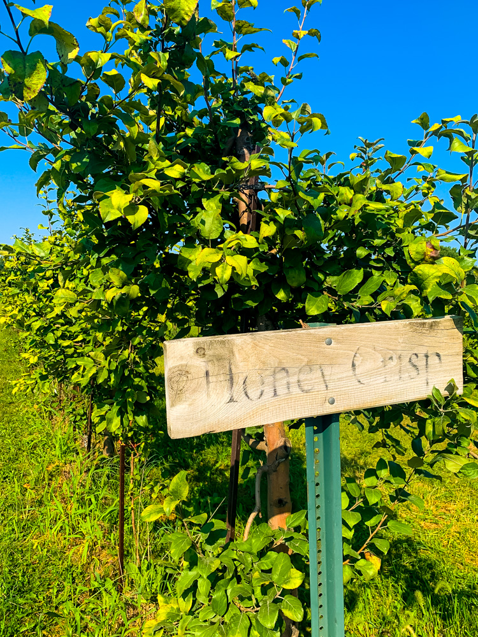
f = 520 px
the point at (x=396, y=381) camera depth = 103.9 cm
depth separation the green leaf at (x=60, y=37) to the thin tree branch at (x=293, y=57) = 33.9 cm
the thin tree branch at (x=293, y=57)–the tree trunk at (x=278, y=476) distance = 97.9 cm
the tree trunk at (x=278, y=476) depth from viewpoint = 130.7 cm
